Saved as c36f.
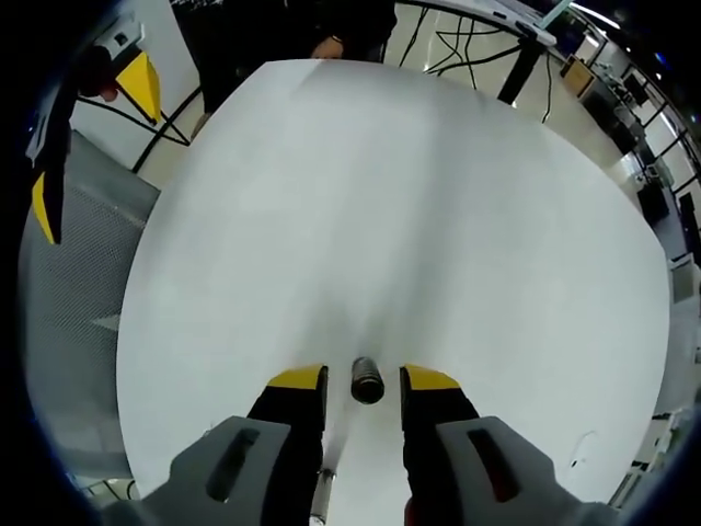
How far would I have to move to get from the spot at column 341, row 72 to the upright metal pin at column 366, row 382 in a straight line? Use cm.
~34.6 cm.

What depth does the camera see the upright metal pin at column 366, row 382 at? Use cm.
~9.5 cm.

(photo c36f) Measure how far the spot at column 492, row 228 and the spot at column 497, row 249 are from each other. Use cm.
~1.9 cm.

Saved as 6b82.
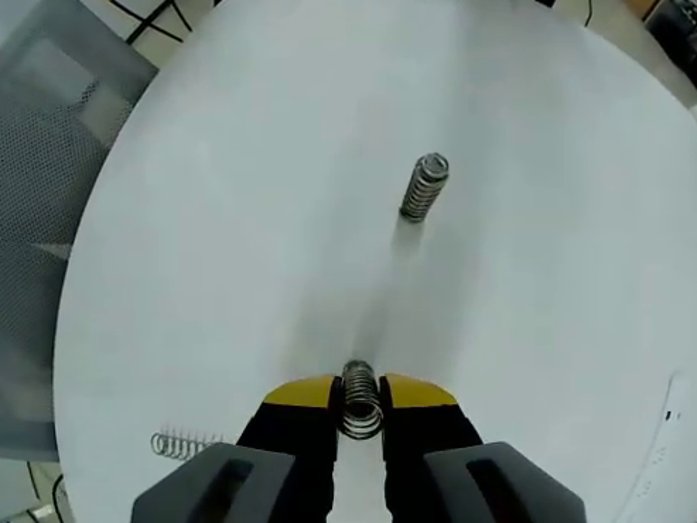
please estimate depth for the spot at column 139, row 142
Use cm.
~19.1 cm.

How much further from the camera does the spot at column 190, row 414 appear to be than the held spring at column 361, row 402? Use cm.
~4.7 cm.

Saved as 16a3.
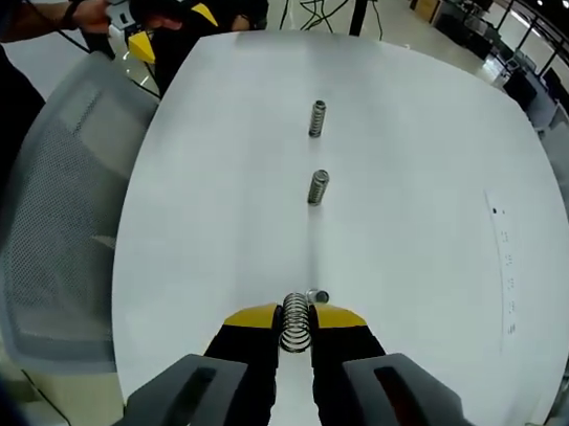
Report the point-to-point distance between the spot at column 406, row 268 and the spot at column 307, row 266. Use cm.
~11.8 cm.

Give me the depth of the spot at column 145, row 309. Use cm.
~20.4 cm.

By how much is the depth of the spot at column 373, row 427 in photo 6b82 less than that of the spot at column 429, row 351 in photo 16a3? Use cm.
8.9 cm.

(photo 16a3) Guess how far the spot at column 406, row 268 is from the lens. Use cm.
~22.6 cm.

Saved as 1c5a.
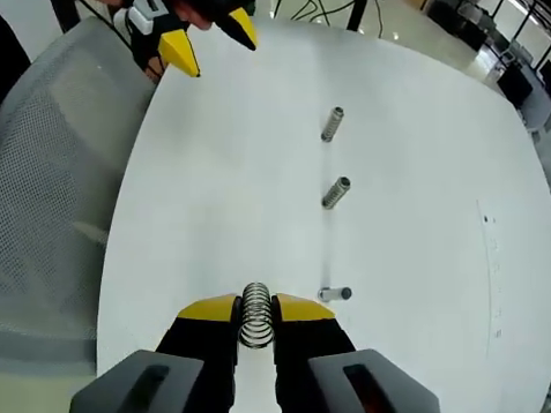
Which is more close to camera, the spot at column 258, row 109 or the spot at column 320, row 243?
The spot at column 320, row 243.

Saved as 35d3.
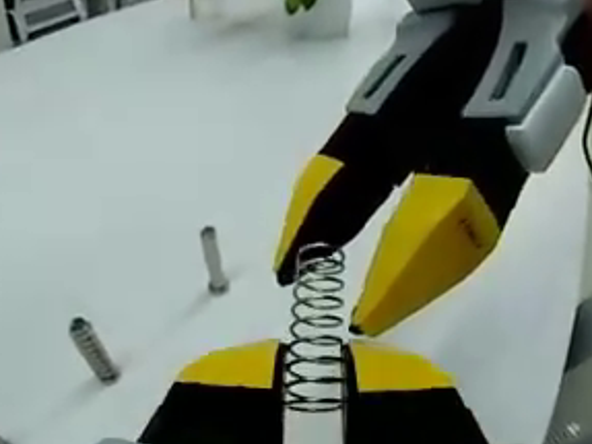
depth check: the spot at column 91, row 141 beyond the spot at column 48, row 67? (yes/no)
No.

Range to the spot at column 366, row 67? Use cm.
~66.2 cm.

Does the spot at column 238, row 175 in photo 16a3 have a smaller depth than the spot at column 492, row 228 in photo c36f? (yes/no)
No.

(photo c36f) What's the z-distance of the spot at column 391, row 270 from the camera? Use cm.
~16.7 cm.

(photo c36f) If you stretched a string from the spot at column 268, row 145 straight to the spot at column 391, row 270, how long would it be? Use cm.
~17.0 cm.

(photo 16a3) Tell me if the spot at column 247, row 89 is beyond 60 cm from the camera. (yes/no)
No.

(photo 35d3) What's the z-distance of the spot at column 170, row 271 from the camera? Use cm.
~34.0 cm.

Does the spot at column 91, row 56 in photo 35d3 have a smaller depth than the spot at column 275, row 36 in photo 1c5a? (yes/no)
No.

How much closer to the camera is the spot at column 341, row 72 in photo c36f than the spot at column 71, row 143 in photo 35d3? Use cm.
26.6 cm.

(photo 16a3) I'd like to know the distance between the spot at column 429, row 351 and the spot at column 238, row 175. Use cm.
~32.5 cm.

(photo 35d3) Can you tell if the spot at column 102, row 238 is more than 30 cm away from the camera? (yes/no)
Yes.

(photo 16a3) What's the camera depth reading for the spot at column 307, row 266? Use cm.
~22.7 cm.

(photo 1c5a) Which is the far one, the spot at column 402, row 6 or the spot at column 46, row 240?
The spot at column 402, row 6.

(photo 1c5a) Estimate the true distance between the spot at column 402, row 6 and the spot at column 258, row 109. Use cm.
~460.8 cm.

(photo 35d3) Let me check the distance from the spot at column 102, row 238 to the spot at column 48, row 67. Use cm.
~58.8 cm.

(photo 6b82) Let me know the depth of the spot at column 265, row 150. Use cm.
~18.4 cm.

